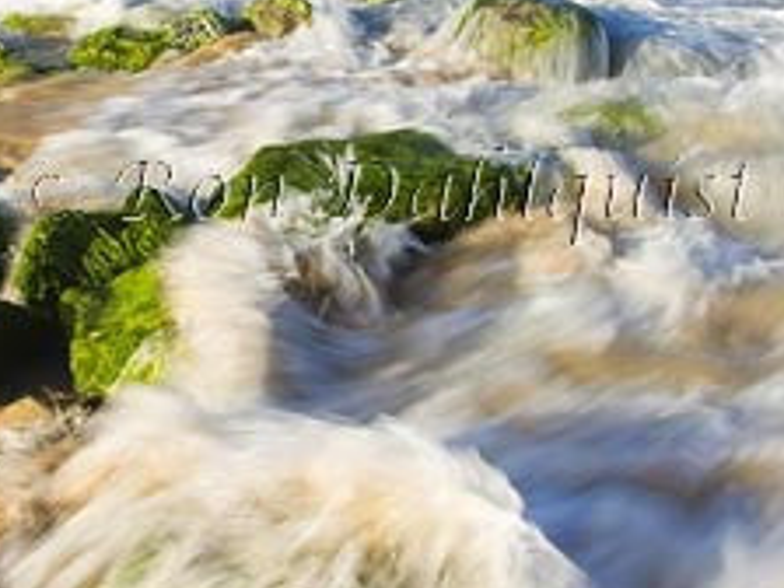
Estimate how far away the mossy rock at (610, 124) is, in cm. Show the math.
Edges: (570, 122), (662, 122)
Actual size ≈ 34.9 cm
Size in the image = 662 − 570 = 92 px
Focal length ≈ 1420 px
Depth = focal length × actual size ÷ size in the image = 1420 × 34.9 ÷ 92 = 538.7 cm
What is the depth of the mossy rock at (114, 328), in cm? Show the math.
Edges: (157, 261), (81, 396)
Actual size ≈ 39.1 cm
Size in the image = √((157 − 81)² + (396 − 261)²) = 155 px
Depth = focal length × actual size ÷ size in the image = 1420 × 39.1 ÷ 155 = 358.2 cm
